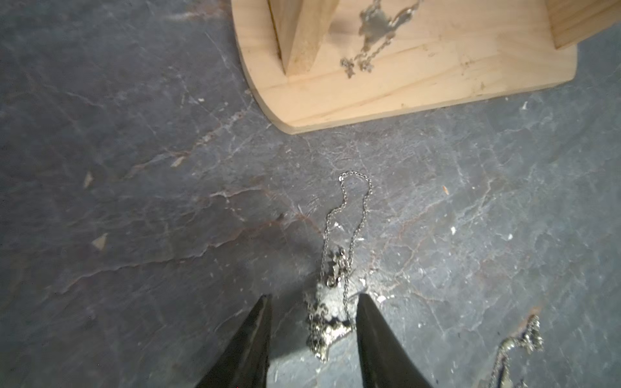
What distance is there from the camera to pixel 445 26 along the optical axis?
0.433 feet

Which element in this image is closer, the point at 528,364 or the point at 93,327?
the point at 93,327

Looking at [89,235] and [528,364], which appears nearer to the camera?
[89,235]

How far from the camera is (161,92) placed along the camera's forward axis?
97 mm

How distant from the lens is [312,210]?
0.377ft

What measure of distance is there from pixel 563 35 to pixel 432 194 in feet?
0.499

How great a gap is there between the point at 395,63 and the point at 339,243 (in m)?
0.098

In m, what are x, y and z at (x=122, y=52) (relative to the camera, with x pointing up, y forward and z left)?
(0.055, 0.094, 0.083)

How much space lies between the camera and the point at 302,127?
0.105 metres

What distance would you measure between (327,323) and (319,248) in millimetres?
37

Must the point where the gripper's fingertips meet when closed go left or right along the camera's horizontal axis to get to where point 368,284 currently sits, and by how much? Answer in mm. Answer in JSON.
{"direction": "right", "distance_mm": 31}

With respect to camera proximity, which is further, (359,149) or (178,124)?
(359,149)

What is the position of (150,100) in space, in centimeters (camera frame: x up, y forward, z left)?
(3.6, 9.6, 7.2)

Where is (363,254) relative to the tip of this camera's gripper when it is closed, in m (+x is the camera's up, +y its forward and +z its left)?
(0.015, 0.027, -0.028)

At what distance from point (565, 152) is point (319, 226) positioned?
8.67 inches

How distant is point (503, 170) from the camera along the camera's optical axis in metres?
0.157

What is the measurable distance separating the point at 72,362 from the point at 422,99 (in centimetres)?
19.7

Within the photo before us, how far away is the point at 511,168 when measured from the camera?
0.160 m

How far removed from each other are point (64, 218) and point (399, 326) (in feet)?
0.550

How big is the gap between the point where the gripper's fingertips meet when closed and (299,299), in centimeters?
1.7

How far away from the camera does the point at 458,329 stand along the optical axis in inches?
5.46

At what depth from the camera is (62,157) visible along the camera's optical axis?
0.284ft

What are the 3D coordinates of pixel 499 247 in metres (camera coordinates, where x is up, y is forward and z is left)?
(-0.039, 0.153, -0.131)

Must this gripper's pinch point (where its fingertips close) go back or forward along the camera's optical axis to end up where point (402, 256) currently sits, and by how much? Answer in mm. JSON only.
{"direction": "forward", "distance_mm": 34}

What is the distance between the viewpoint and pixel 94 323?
8.7 centimetres

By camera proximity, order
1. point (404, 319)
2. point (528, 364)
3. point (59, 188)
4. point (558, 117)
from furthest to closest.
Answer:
point (558, 117), point (528, 364), point (404, 319), point (59, 188)

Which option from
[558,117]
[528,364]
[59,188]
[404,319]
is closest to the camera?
[59,188]
